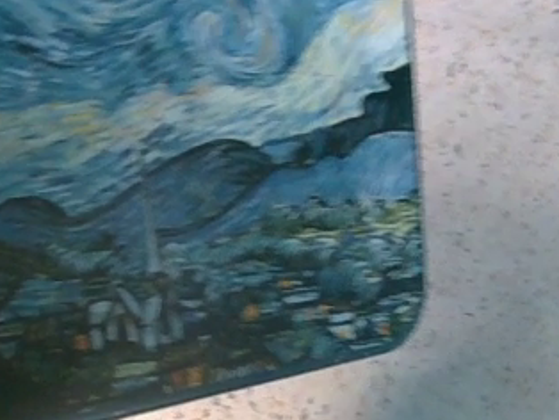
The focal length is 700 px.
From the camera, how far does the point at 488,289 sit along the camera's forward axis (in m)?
0.312

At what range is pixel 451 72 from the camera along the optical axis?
0.303 metres

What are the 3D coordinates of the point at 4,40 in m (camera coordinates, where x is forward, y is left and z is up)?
(0.105, 0.043, 0.027)

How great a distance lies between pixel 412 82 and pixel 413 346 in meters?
0.140

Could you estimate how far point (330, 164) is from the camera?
149 millimetres

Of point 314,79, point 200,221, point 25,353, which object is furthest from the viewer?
point 314,79

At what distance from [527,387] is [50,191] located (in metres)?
0.277

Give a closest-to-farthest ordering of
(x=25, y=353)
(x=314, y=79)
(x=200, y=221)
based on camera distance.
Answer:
(x=25, y=353)
(x=200, y=221)
(x=314, y=79)

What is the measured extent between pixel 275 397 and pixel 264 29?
135 millimetres

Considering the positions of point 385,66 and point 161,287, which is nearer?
point 161,287

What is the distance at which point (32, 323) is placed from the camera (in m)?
0.105

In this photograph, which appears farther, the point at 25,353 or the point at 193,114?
the point at 193,114

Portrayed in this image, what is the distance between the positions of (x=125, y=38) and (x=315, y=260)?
0.058m

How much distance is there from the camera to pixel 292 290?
14.1cm

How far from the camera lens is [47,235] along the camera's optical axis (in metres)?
0.108

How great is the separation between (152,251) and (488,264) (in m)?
0.223

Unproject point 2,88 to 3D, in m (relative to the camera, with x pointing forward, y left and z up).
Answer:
(0.104, 0.043, 0.019)

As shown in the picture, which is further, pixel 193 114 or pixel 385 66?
pixel 385 66

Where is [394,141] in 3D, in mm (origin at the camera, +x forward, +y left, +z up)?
(162, -25, 15)

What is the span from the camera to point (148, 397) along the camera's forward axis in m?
0.118

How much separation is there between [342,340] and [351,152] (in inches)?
1.58

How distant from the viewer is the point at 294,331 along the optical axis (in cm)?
14.1

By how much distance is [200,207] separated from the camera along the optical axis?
0.418ft
